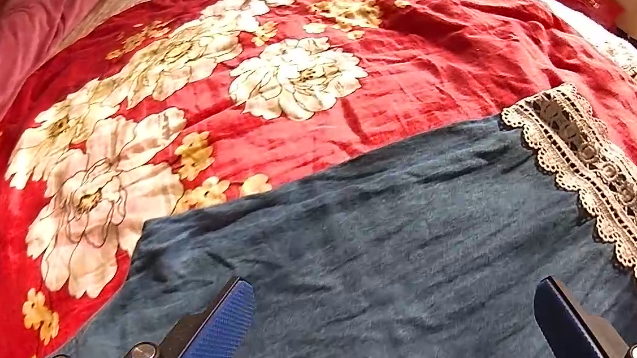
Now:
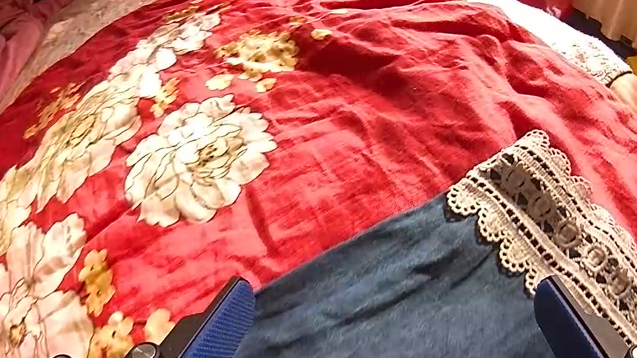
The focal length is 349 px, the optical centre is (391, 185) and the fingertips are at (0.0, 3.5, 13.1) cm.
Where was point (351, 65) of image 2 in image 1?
[427, 29]
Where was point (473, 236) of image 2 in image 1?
[519, 140]
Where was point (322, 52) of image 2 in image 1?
[403, 17]
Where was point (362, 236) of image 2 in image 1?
[437, 131]
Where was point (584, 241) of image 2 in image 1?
[600, 160]
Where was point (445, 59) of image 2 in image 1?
[501, 33]
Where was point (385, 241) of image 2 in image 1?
[455, 135]
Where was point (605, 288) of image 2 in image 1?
[615, 195]
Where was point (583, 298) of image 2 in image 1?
[599, 196]
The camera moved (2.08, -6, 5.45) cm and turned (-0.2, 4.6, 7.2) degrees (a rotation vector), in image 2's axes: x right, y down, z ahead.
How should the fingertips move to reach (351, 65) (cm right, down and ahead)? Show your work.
Match in image 1: (427, 29)
Lens distortion: too large to triangulate
Depth by eye ≈ 25.1 cm
Right of the camera ≈ -3.0 cm
Down from the camera ≈ -9.0 cm
Offset = (right, down, depth) - fingertips = (-3.0, -9.0, 25.1) - (0.0, 3.5, 13.1) = (-3.0, -12.5, 12.0) cm
Between the fingers? no
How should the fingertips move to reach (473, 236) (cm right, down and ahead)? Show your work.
Match in image 1: (519, 140)
Lens distortion: small
Without the rotation = (519, 140) rotated by (0.2, -4.6, -7.2) degrees = (482, 126)
Parallax in y = 126 - 236 = -110 px
Pixels from centre = 126 - 185 = -59 px
Depth = (focal length * move down - pixels from centre * move ahead) / parallax = (349 * (-6) - (-59) * 5.45) / (-110) = (-2094 - (-321.55)) / (-110) = -1772.45 / (-110) = 16.1 cm
Right of the camera = (x - centre x) * depth / focal length = (473 - 391) * 16.1 / 349 = 3.8 cm
Down from the camera = (y - centre y) * depth / focal length = (236 - 185) * 16.1 / 349 = 2.4 cm
Offset = (right, down, depth) - fingertips = (3.8, 2.4, 16.1) - (0.0, 3.5, 13.1) = (3.8, -1.1, 3.0) cm
Between the fingers? no
